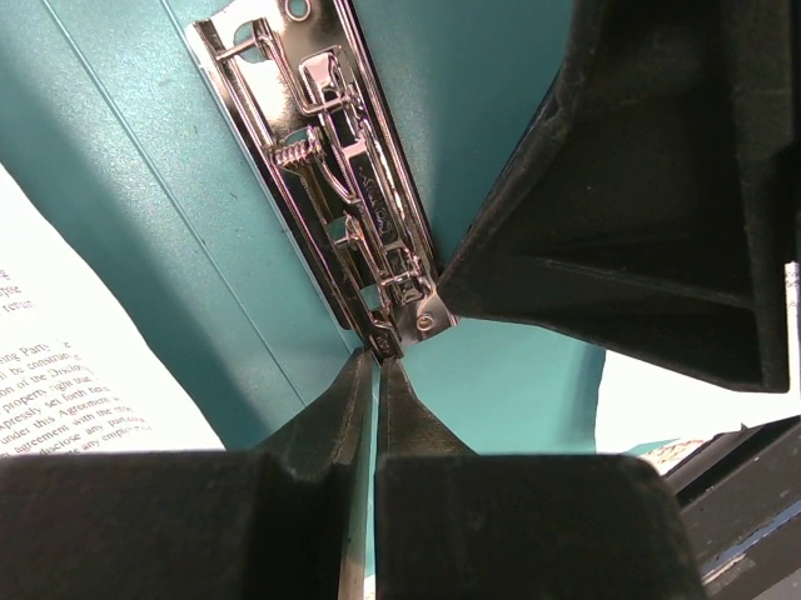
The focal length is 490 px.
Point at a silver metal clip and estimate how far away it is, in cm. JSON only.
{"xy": [284, 63], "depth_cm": 10.6}
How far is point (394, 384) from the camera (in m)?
0.117
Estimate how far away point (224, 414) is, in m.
0.150
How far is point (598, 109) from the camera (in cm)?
6.6
